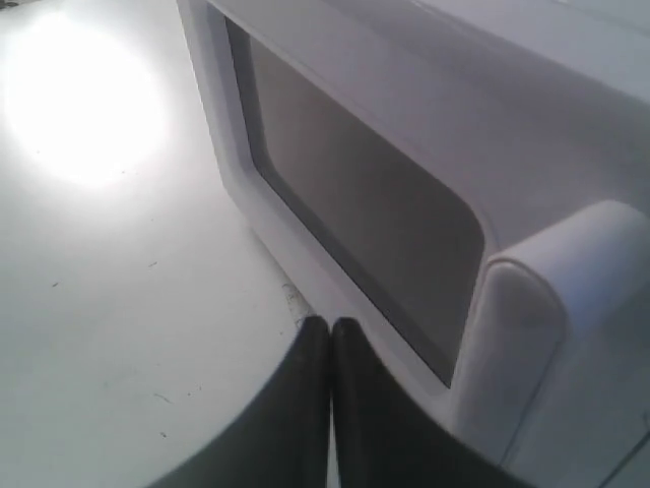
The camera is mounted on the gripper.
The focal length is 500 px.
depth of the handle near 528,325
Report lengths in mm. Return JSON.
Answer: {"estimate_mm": 94}
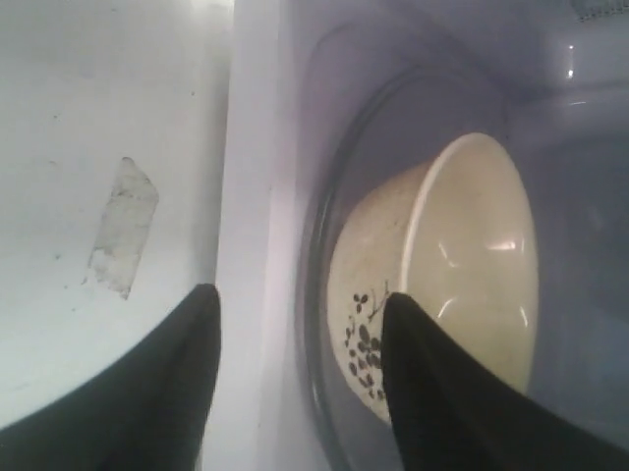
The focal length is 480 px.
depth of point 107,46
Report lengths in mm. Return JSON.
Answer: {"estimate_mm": 199}
